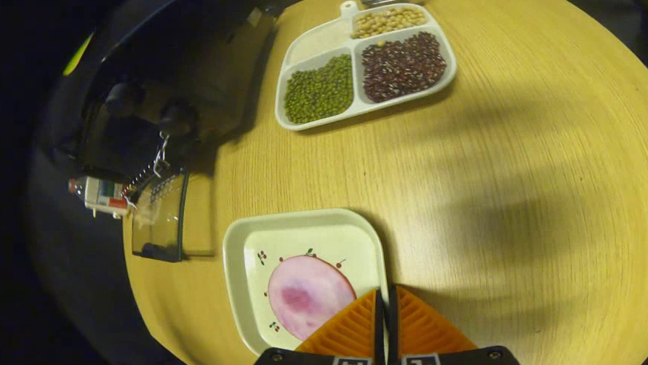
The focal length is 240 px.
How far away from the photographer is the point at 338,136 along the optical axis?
18.0 centimetres

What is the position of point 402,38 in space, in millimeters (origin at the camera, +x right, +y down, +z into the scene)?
(57, -142, 162)

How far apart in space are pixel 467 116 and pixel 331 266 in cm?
14.9

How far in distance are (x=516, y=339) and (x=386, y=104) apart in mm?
197

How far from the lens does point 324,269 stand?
0.155m

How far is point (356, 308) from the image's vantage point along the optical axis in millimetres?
111

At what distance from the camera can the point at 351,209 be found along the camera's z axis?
0.159 m

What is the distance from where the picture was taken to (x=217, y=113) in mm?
202

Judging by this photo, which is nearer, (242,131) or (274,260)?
(274,260)

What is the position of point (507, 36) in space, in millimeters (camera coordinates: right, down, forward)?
(146, -154, 123)

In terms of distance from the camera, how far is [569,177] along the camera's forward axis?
8.6 cm

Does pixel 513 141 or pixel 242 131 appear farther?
pixel 242 131

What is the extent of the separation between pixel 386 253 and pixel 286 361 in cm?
9.8

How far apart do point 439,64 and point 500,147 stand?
8.2 cm

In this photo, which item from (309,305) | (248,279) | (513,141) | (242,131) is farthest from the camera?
(242,131)

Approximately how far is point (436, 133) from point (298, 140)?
4.46 inches

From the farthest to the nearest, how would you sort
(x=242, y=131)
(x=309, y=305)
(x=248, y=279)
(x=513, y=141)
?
(x=242, y=131), (x=248, y=279), (x=309, y=305), (x=513, y=141)

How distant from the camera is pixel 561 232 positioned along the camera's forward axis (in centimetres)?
8.3

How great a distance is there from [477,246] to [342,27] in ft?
0.835

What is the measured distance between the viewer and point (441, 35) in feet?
0.454

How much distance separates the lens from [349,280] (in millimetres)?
146

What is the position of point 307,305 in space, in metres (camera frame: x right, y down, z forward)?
(-0.017, 0.099, 0.152)

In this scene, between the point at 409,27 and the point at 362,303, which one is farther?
the point at 409,27
